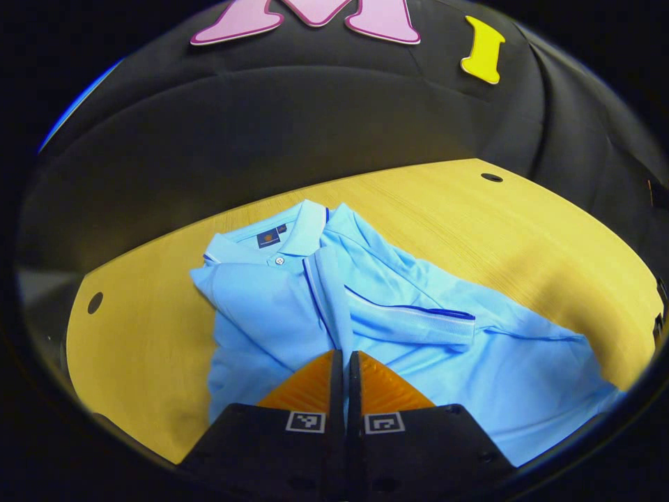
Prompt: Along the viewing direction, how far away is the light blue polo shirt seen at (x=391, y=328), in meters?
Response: About 0.141m.

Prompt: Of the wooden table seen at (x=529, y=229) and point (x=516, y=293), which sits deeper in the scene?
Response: The more distant is the wooden table seen at (x=529, y=229).

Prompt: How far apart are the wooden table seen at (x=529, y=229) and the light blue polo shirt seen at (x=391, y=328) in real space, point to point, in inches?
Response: Around 11.1in, point to point.

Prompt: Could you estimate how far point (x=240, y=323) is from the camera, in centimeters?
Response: I'd estimate 15.9cm.

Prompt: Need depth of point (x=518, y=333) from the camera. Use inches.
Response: That's 4.8in.

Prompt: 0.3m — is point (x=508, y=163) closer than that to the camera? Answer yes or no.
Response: no

